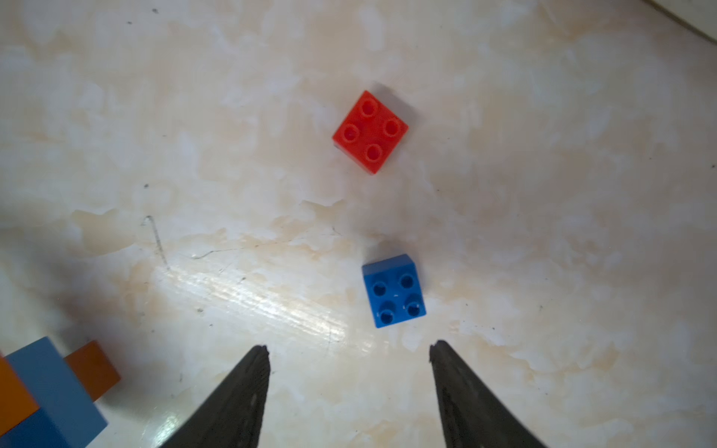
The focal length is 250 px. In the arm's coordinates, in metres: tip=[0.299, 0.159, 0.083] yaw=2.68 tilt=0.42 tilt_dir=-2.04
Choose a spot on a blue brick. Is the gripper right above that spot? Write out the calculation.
Blue brick: at (393, 291)
Where the gripper would land: (352, 292)
Offset right in the image: about 0.025 m
Offset up in the image: about 0.007 m
Image right, in the arm's axes = (cos(yaw), sin(yaw)) = (cos(2.68), sin(2.68)) = (-0.895, 0.445)
Image up, in the arm's axes = (-sin(yaw), cos(yaw)) = (-0.445, -0.895)
Move = offset right * image right + offset up * image up = 0.025 * (-0.895, 0.445) + 0.007 * (-0.445, -0.895) = (-0.025, 0.005) m
Target = tip + move = (0.299, 0.159) + (-0.025, 0.005) = (0.274, 0.164) m
Distance to move = sqrt((-0.025)^2 + 0.005^2) = 0.025 m
Lined up (within 0.02 m)? 0.025 >= 0.02, so no
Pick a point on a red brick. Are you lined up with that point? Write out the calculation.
Red brick: at (371, 131)
Where the gripper would land: (352, 292)
Offset right in the image: about 0.010 m
Offset up in the image: about 0.094 m
Image right, in the arm's axes = (cos(yaw), sin(yaw)) = (cos(2.68), sin(2.68)) = (-0.895, 0.445)
Image up, in the arm's axes = (-sin(yaw), cos(yaw)) = (-0.445, -0.895)
Move = offset right * image right + offset up * image up = 0.010 * (-0.895, 0.445) + 0.094 * (-0.445, -0.895) = (-0.051, -0.080) m
Target = tip + move = (0.299, 0.159) + (-0.051, -0.080) = (0.248, 0.079) m
Distance to move = sqrt((-0.051)^2 + (-0.080)^2) = 0.095 m
Lined up (within 0.02 m)? 0.095 >= 0.02, so no
